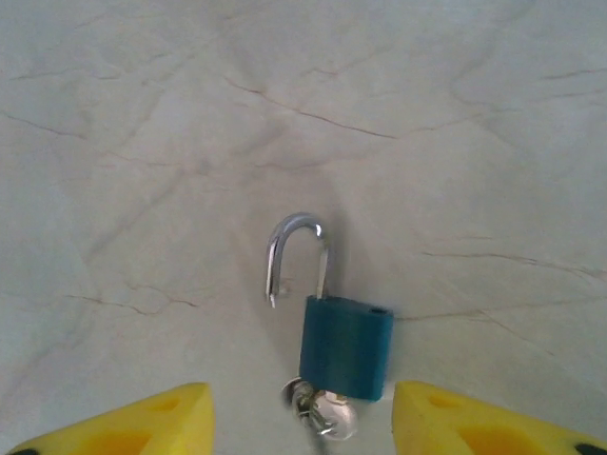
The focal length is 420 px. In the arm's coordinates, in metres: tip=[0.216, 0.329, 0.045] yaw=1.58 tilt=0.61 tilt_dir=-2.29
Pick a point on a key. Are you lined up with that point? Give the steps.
Key: at (328, 414)
Spot straight below the gripper: (341, 369)
Offset right in the image ≈ -0.008 m
Offset up in the image ≈ -0.019 m
Image right, in the arm's axes = (cos(yaw), sin(yaw)) = (cos(1.58), sin(1.58)) = (-0.009, 1.000)
Image up, in the arm's axes = (-sin(yaw), cos(yaw)) = (-1.000, -0.009)
Move = offset right * image right + offset up * image up = -0.008 * (-0.009, 1.000) + (-0.019) * (-1.000, -0.009) = (0.019, -0.008) m
Goal = tip + move = (0.216, 0.329) + (0.019, -0.008) = (0.235, 0.321) m
Length of the move = sqrt(0.019^2 + (-0.008)^2) = 0.021 m
Lined up (within 0.02 m)? 0.021 >= 0.02, so no
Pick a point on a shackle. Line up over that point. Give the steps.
Shackle: at (301, 220)
Spot straight below the gripper: (341, 369)
Offset right in the image ≈ -0.016 m
Offset up in the image ≈ 0.041 m
Image right, in the arm's axes = (cos(yaw), sin(yaw)) = (cos(1.58), sin(1.58)) = (-0.009, 1.000)
Image up, in the arm's axes = (-sin(yaw), cos(yaw)) = (-1.000, -0.009)
Move = offset right * image right + offset up * image up = -0.016 * (-0.009, 1.000) + 0.041 * (-1.000, -0.009) = (-0.041, -0.016) m
Goal = tip + move = (0.216, 0.329) + (-0.041, -0.016) = (0.175, 0.313) m
Length of the move = sqrt((-0.041)^2 + (-0.016)^2) = 0.044 m
Lined up before moving (within 0.02 m)? 0.044 >= 0.02, so no
